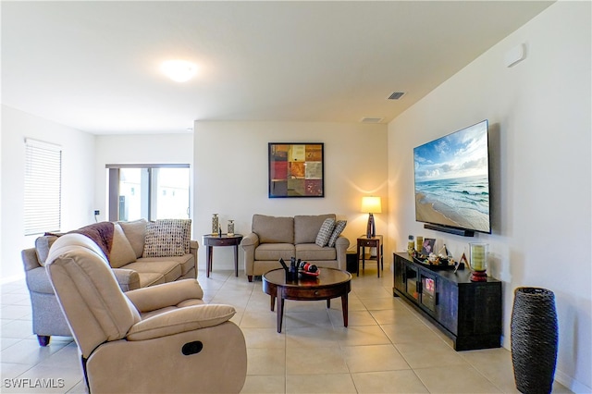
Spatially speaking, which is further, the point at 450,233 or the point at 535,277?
the point at 450,233

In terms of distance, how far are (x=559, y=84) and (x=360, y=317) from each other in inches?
99.2

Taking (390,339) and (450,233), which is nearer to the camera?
(390,339)

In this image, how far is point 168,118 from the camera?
17.8 feet

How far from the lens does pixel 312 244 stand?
503cm

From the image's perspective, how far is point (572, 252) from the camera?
6.88 feet

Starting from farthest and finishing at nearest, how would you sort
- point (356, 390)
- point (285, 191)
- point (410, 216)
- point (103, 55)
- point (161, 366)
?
point (285, 191) > point (410, 216) > point (103, 55) > point (356, 390) > point (161, 366)

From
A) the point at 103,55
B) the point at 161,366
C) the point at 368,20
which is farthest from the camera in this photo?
the point at 103,55

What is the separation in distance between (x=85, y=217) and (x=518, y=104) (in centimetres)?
715

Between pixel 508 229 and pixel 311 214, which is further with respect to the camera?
pixel 311 214

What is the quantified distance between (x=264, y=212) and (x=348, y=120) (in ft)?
6.93

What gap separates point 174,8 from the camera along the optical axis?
2297 mm

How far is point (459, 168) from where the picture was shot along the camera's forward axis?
3.08 meters

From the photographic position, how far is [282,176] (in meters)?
5.63

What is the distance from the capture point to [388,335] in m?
2.90

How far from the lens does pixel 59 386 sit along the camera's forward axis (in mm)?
2123

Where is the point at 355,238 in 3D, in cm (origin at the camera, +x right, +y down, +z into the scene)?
(103, 71, 567)

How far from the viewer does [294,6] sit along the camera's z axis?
226 cm

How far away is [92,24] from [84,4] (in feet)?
0.90

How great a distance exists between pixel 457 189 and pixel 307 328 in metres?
1.92

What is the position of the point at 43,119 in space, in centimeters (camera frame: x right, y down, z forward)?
(-414, -127, 540)

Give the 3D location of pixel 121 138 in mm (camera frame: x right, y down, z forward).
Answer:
(-3539, -1192, 6688)

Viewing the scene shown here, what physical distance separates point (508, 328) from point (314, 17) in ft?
9.35
